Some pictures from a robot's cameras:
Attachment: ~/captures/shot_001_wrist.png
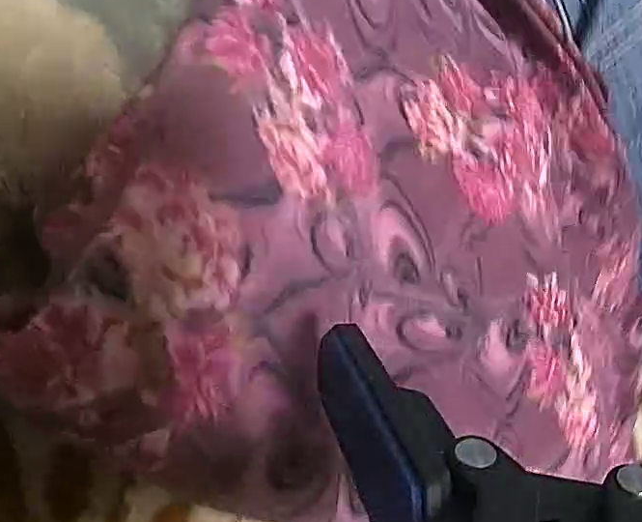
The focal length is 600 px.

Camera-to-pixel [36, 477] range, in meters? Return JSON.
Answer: {"estimate_m": 0.103}
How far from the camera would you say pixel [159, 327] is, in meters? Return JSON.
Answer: {"estimate_m": 0.098}
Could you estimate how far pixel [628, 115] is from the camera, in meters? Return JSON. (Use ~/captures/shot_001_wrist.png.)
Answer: {"estimate_m": 0.356}
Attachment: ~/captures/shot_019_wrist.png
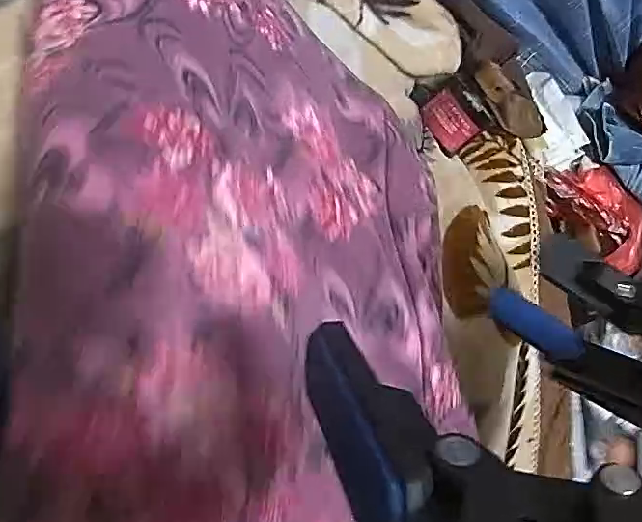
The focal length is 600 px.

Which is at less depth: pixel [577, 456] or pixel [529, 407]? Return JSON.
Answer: {"estimate": "pixel [529, 407]"}
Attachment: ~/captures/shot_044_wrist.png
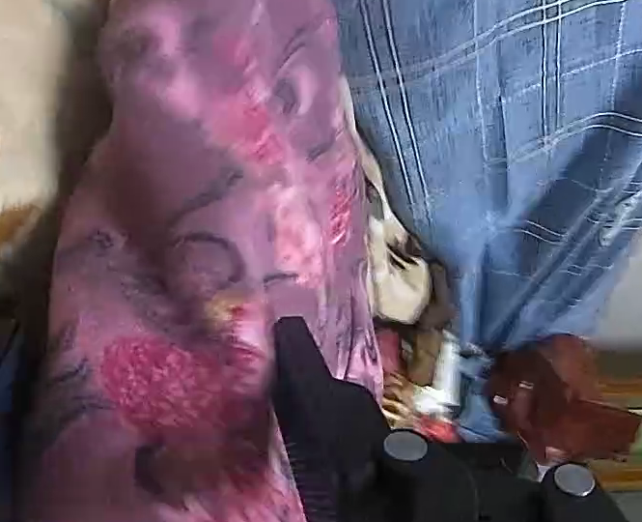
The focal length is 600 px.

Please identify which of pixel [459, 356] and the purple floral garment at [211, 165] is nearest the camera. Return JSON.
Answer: {"estimate": "purple floral garment at [211, 165]"}
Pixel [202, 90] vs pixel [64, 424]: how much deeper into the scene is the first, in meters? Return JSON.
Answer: {"estimate_m": 0.034}
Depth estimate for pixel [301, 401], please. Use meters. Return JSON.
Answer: {"estimate_m": 0.098}
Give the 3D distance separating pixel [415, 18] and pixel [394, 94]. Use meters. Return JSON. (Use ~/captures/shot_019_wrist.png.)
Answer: {"estimate_m": 0.074}
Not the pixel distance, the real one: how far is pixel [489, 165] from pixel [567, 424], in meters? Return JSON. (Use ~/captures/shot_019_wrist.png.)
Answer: {"estimate_m": 0.287}
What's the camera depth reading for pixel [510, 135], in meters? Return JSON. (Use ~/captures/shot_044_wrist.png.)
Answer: {"estimate_m": 0.554}
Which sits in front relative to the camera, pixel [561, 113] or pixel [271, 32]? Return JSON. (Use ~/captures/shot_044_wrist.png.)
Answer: {"estimate": "pixel [271, 32]"}
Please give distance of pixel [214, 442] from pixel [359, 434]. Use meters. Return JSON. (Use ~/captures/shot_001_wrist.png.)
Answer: {"estimate_m": 0.027}
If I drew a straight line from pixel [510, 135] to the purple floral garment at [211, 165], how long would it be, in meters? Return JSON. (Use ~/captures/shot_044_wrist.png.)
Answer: {"estimate_m": 0.494}
